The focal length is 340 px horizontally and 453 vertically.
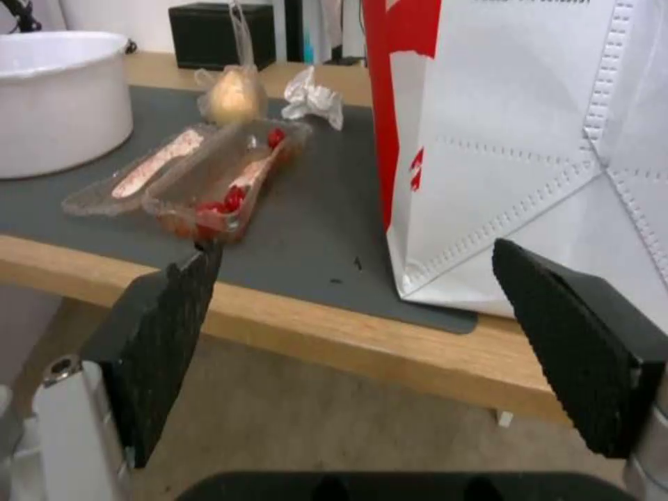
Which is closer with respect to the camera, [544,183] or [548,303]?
[548,303]

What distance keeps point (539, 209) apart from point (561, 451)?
1.094 meters

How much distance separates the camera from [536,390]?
8.29 inches

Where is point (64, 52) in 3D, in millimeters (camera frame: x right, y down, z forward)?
(-414, -226, 510)

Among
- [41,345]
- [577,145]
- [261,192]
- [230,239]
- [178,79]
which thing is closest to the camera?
[577,145]

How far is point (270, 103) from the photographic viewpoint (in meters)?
0.605

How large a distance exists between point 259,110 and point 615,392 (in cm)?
52.0

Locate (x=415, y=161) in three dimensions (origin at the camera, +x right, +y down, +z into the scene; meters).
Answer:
(0.053, -0.044, 0.225)

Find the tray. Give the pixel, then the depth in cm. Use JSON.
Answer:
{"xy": [188, 180], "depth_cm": 34.8}

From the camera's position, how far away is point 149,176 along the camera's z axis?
380mm

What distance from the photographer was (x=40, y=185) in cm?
39.3

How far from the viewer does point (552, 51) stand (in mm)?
178

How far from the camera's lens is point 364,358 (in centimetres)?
24.1

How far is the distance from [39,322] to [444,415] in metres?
1.451

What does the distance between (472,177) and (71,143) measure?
0.453 m

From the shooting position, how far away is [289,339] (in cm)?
25.8

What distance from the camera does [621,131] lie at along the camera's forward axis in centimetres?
17.8

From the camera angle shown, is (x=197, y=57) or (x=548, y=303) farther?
(x=197, y=57)
